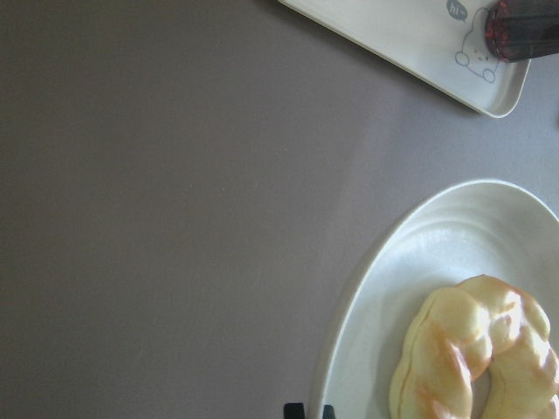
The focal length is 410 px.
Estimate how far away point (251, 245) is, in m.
0.334
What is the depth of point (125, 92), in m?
0.278
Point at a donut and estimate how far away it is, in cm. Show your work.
Position in the image: (474, 326)
Opposite edges: (403, 346), (550, 346)
Size in pixels = 550 - 403 = 147 px
Real size ≈ 7.2 cm
Depth = focal length · real size / size in pixels = 410 · 7.2 / 147 = 20.1 cm
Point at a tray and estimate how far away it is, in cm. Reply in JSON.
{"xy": [431, 38], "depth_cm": 37.5}
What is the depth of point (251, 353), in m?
0.349
